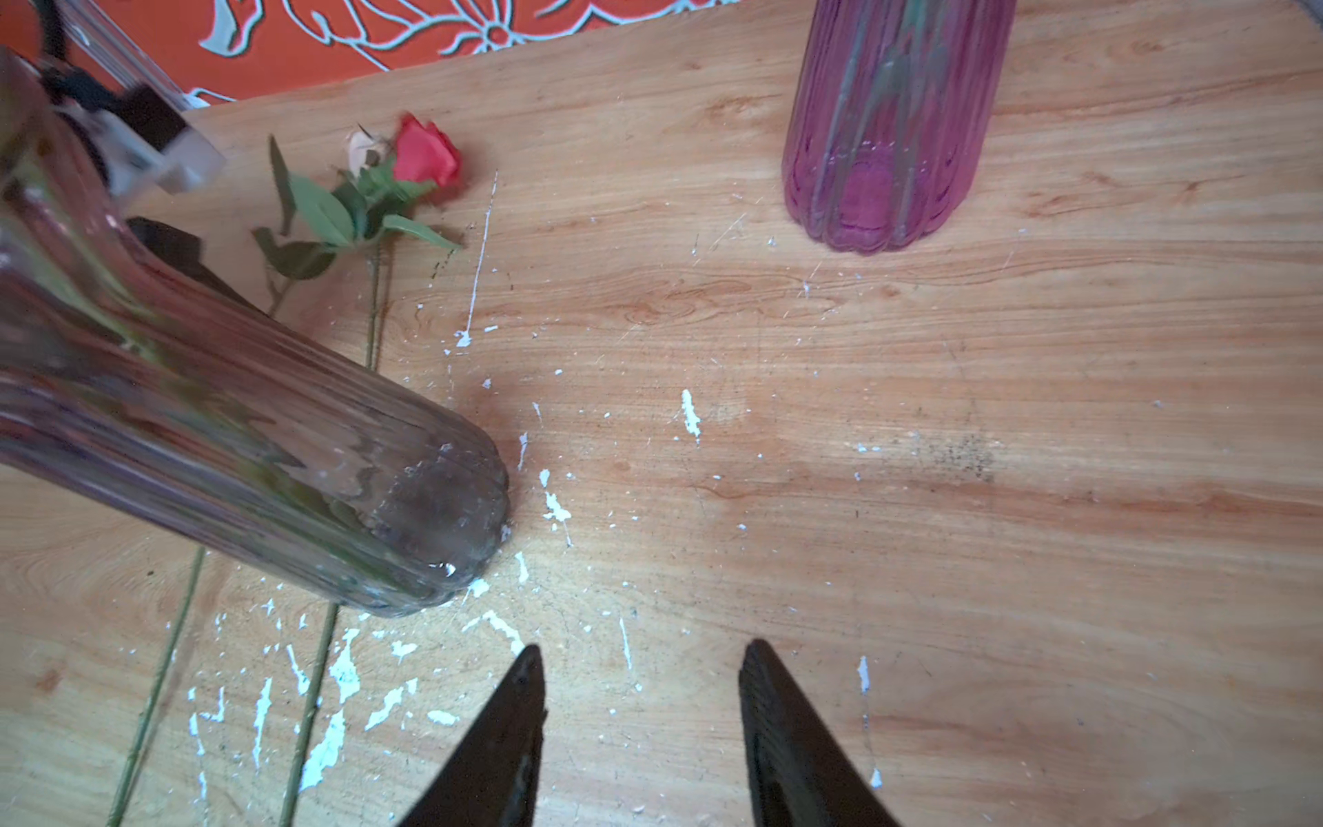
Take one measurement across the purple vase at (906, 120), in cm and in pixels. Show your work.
True size ≈ 9.9 cm
Endpoints: (795, 96), (984, 138)
Size in pixels = √((984 - 795)² + (138 - 96)²) = 194 px
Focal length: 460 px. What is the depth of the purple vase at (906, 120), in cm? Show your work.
Distance = focal length · true size / size in pixels = 460 · 9.9 / 194 = 23.5 cm
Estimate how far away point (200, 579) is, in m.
0.290
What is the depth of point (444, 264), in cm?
37.2
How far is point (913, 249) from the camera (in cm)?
28.1
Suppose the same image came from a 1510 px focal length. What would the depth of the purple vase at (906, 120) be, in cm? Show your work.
Distance = focal length · true size / size in pixels = 1510 · 9.9 / 194 = 77.1 cm
